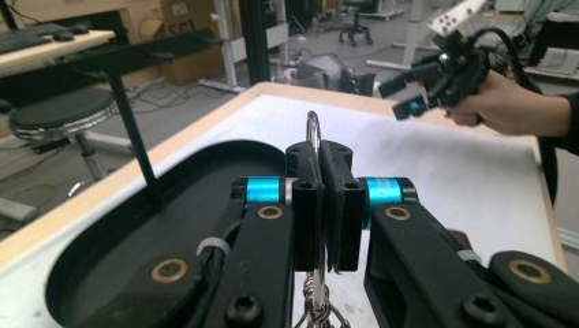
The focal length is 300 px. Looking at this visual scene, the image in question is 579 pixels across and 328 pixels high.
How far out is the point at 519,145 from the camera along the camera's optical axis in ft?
1.483

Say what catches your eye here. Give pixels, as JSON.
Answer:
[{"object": "silvery ring", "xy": [313, 130]}]

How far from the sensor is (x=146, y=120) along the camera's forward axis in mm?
2033

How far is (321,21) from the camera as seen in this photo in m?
4.214

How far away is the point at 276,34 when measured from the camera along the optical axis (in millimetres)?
2545

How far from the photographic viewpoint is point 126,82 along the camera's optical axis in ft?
8.184

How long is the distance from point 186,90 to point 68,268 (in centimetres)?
236.5

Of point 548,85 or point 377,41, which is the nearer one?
point 548,85

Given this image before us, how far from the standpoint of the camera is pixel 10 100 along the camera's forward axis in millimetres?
215

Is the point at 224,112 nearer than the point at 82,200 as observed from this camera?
No

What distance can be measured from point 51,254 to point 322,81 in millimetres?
1831

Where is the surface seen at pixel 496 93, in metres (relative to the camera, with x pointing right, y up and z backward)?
(0.254, 0.086, -0.361)

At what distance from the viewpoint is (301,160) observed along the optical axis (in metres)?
0.102

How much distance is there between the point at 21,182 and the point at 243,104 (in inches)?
60.81

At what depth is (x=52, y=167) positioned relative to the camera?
1605mm

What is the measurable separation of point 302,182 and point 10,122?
3.942 ft

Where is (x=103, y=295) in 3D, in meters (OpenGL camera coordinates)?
(-0.178, -0.126, -0.280)
